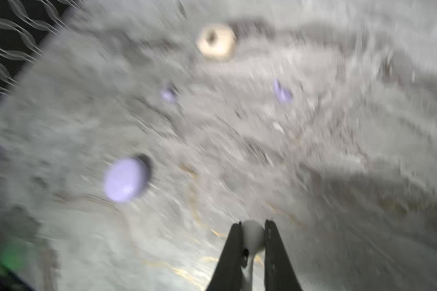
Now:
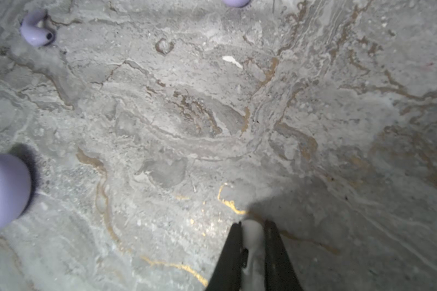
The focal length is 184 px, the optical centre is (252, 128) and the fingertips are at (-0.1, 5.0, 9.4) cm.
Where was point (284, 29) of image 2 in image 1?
[307, 116]
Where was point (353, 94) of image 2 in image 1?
[341, 154]
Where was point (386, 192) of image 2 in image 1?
[356, 207]
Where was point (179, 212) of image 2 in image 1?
[240, 206]
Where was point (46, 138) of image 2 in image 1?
[161, 153]
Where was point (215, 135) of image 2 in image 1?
[265, 165]
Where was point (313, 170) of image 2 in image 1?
[319, 191]
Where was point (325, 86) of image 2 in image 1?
[327, 148]
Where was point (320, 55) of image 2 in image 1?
[325, 132]
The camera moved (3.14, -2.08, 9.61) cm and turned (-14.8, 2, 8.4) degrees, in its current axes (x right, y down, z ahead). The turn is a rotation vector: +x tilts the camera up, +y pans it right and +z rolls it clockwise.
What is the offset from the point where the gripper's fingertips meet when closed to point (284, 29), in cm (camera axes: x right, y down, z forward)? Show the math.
In image 1: (307, 116)
Lens distortion: small, but non-square pixels can throw off triangulation
Depth by eye ≈ 11.0 cm
Right of the camera ≈ 1.9 cm
Down from the camera ≈ -5.5 cm
From the fingertips = (right, down, depth) − fingertips = (1.9, -5.5, 11.0) − (-0.1, 5.0, 9.4) = (2.0, -10.5, 1.6) cm
Between the fingers? no
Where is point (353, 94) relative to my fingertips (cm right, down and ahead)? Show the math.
In image 1: (341, 154)
Lens distortion: small
Without the rotation = (341, 154) rotated by (14.8, -2, -8.4) degrees = (333, 94)
Parallax in x = 333 − 353 = -20 px
Pixels from centre = 333 − 252 = 81 px
Depth = (focal length × move right − pixels from centre × move ahead) ÷ parallax = (184 × 3.14 − 81 × 9.61) ÷ (-20) = (577.76 − 778.41) ÷ (-20) = -200.65 ÷ (-20) = 10.0 cm
Right of the camera = (x − centre x) × depth ÷ focal length = (353 − 252) × 10.0 ÷ 184 = 5.5 cm
Down from the camera = (y − centre y) × depth ÷ focal length = (94 − 128) × 10.0 ÷ 184 = -1.8 cm
From the fingertips = (right, down, depth) − fingertips = (5.5, -1.8, 10.0) − (-0.1, 5.0, 9.4) = (5.6, -6.8, 0.6) cm
Between the fingers? no
